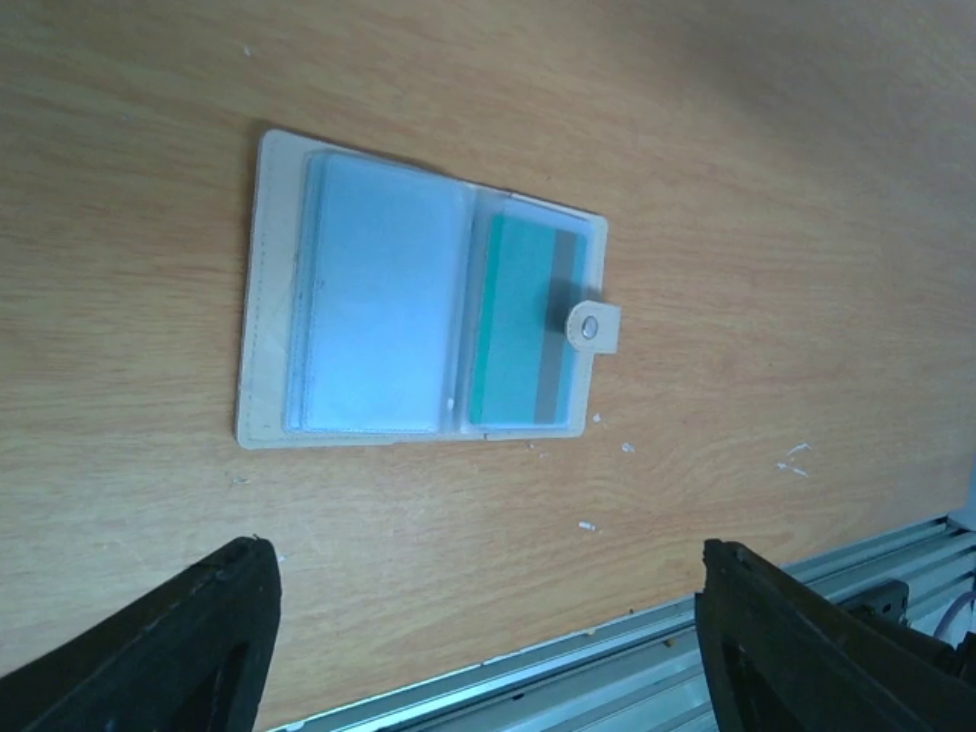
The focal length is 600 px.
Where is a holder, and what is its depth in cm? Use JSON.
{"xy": [305, 313], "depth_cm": 20.1}
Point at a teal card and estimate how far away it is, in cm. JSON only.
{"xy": [522, 324], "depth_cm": 25.1}
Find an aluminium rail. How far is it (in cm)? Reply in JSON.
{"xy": [641, 659], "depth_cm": 34.5}
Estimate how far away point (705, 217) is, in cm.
32.5
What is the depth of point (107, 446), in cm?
17.9
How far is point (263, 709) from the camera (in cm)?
21.6
